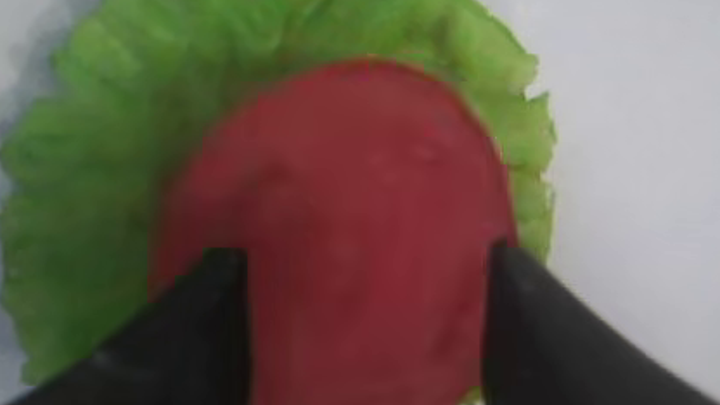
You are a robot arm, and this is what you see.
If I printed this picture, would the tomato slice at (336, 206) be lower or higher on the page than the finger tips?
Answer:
The tomato slice at (336, 206) is higher in the picture.
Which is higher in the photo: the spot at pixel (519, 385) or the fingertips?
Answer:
In the photo, the fingertips appear higher than the spot at pixel (519, 385).
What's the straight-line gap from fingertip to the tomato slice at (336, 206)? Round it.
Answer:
Looks like 2 centimeters.
